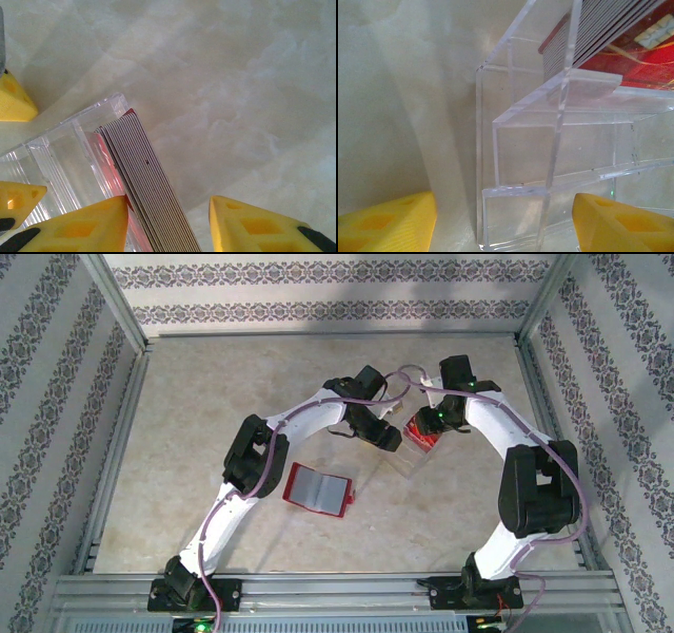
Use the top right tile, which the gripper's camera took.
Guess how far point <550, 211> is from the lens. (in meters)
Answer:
0.129 meters
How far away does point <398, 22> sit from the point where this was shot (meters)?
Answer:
0.084 meters
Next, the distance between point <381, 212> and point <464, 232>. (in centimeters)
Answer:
4.7 centimeters
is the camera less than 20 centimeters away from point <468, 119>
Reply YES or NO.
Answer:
YES
